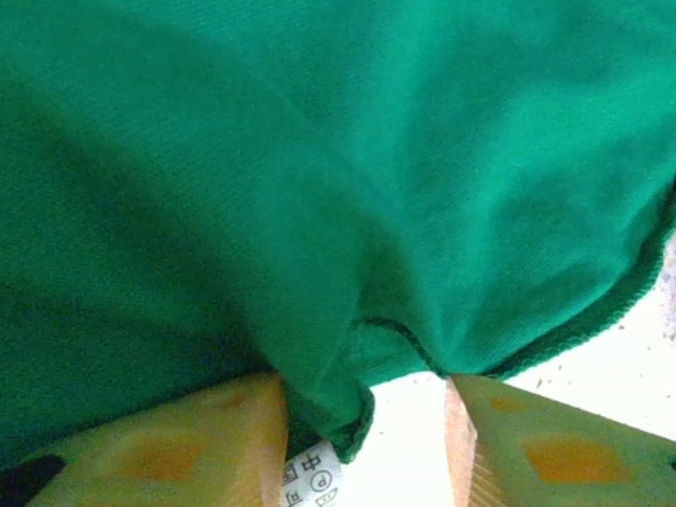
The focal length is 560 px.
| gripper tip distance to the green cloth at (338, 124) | 1.8in |
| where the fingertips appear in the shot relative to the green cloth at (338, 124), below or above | below |
